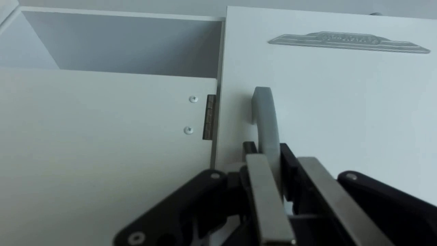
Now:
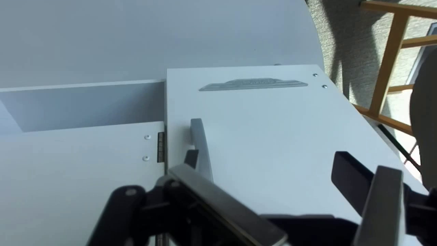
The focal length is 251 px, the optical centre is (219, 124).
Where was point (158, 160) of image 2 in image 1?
[204, 136]
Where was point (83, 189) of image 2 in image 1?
[107, 160]
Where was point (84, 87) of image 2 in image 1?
[123, 19]
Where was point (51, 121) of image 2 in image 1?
[87, 56]
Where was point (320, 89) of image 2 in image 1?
out of view
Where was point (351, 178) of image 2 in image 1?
on the gripper
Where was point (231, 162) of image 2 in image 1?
hidden
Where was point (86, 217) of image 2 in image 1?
[107, 200]
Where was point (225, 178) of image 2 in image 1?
hidden
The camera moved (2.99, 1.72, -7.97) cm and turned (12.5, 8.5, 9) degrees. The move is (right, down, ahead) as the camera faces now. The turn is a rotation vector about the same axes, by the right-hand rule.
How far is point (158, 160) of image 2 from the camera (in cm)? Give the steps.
In image 1: (204, 136)
Lens distortion: small
With the camera's turn undone = (204, 136) rotated by (-12.5, -8.5, -9) degrees = (171, 198)
Shift in y = 198 - 160 = 38 px
Pixels from centre = 198 - 124 = 74 px
Depth = (focal length × move down - pixels from centre × move ahead) / shift = (251 × 1.72 - 74 × (-7.97)) / 38 = (431.72 - (-589.78)) / 38 = 1021.5 / 38 = 26.9 cm
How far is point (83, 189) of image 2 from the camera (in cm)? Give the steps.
In image 1: (107, 160)
Lens distortion: small
With the camera's turn undone = (107, 160) rotated by (-12.5, -8.5, -9) degrees = (62, 248)
Shift in y = 248 - 189 = 59 px
Pixels from centre = 248 - 124 = 124 px
Depth = (focal length × move down - pixels from centre × move ahead) / shift = (251 × 1.72 - 124 × (-7.97)) / 59 = (431.72 - (-988.28)) / 59 = 1420 / 59 = 24.1 cm
